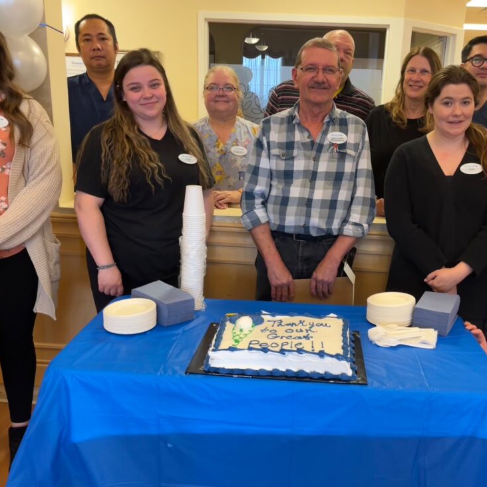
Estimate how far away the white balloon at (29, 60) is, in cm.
198.5
